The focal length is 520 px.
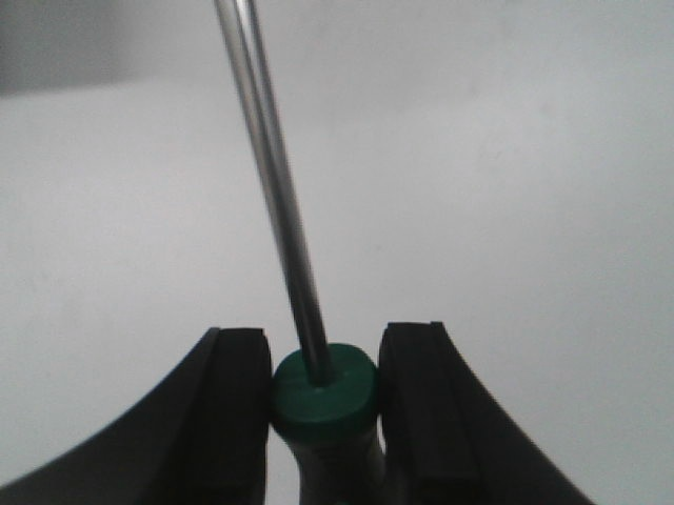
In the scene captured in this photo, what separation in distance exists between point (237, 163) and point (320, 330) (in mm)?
256

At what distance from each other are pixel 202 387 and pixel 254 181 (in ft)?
0.855

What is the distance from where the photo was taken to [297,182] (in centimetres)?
34.1

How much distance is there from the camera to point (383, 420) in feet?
0.328

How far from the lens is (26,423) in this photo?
0.291 m

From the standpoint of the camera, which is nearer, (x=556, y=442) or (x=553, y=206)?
(x=556, y=442)

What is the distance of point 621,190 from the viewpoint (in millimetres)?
344

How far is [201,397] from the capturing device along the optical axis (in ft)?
0.280

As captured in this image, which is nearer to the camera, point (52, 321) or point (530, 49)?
point (52, 321)

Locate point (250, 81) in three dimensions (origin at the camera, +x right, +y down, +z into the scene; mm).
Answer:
(-13, -25, 87)

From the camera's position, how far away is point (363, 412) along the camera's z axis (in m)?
0.097

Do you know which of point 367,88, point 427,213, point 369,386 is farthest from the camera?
point 367,88

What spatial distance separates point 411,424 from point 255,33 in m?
0.069

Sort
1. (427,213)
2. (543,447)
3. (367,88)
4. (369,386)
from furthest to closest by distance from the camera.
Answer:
(367,88)
(427,213)
(543,447)
(369,386)

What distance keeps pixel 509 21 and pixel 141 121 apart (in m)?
0.271

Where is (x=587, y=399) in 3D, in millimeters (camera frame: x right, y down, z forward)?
(150, 98, 302)

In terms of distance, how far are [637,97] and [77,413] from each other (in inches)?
16.27

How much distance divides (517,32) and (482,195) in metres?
0.133

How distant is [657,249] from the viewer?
0.332 meters

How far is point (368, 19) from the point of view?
0.380 m

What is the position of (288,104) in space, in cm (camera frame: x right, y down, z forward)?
(-2.6, -8.6, 35.8)

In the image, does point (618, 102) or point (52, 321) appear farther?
point (618, 102)

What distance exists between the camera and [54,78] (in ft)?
1.180
